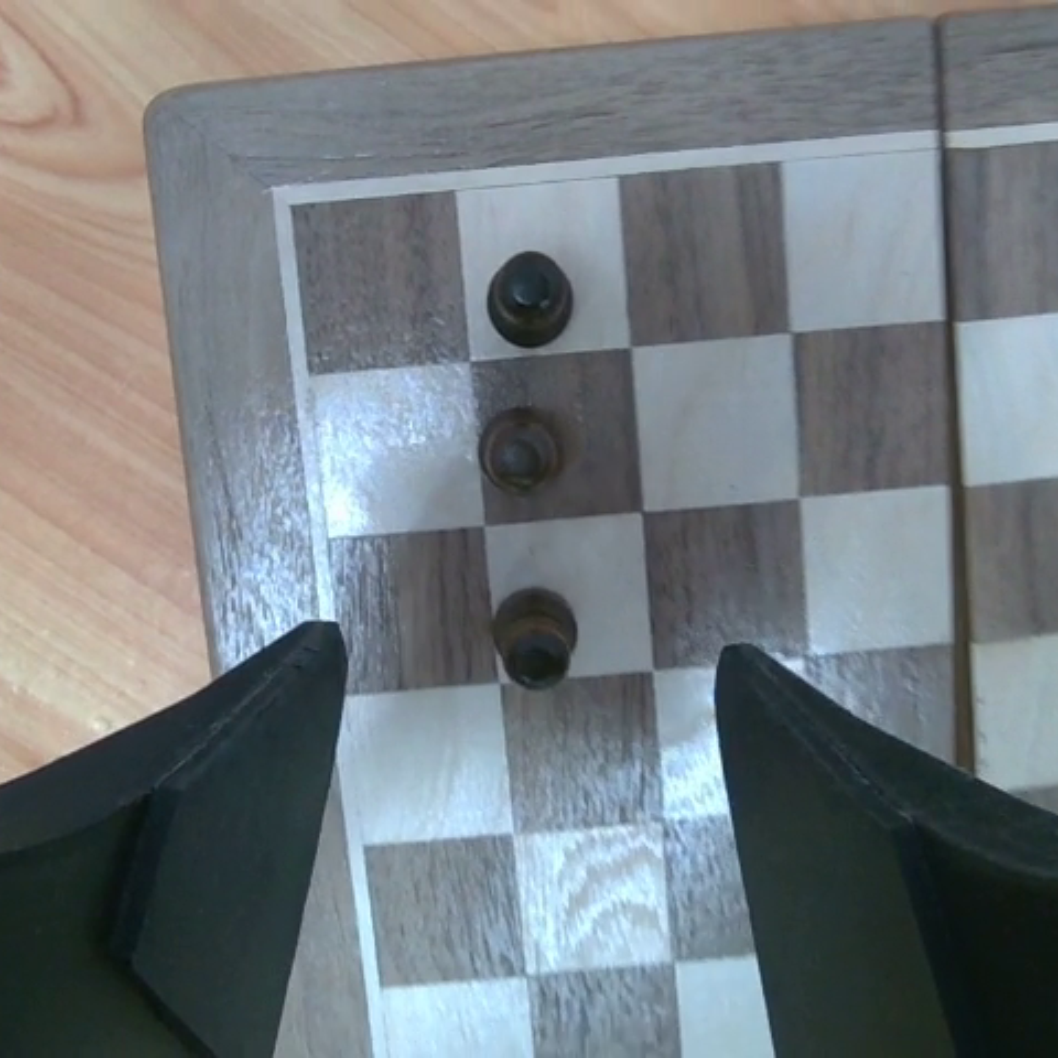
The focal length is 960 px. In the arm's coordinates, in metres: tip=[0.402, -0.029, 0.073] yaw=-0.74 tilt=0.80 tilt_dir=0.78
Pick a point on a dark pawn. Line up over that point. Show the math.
Dark pawn: pixel (530, 287)
Where the gripper would land: (522, 634)
Offset right in the image ≈ 0.000 m
Offset up in the image ≈ 0.058 m
Image right, in the arm's axes = (cos(yaw), sin(yaw)) = (cos(-0.74), sin(-0.74)) = (0.738, -0.674)
Image up, in the arm's axes = (-sin(yaw), cos(yaw)) = (0.674, 0.738)
Move = offset right · image right + offset up · image up = 0.000 · (0.738, -0.674) + 0.058 · (0.674, 0.738) = (0.039, 0.043) m
Goal = tip + move = (0.402, -0.029) + (0.039, 0.043) = (0.441, 0.014) m
Distance to move = √(0.039² + 0.043²) = 0.058 m
Lined up before the move (within 0.02 m)? 0.058 ≥ 0.02, so no
